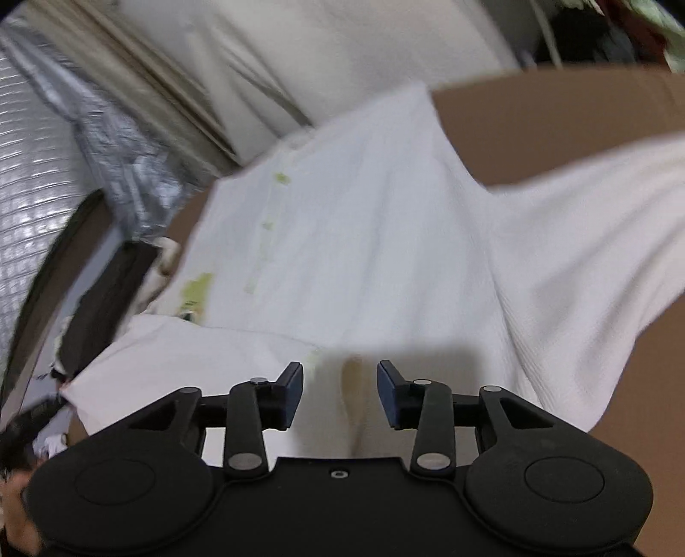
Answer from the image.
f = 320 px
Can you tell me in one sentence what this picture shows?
A white garment with sleeves is spread out on a flat brown surface, with a black two-fingered gripper in the foreground.

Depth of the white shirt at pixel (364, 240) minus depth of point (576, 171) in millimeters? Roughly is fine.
103

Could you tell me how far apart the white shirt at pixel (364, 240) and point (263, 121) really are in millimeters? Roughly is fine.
740

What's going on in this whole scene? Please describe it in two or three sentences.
A long-sleeved piece of clothing lies spread on a brown surface, with a few greenish-yellow marks on it. A black gripper with two open fingers reaches in from the bottom of the view. Behind it are draped pale cloth, shiny silver material and some dark items.

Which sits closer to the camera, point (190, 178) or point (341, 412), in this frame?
point (341, 412)

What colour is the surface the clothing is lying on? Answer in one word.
Brown

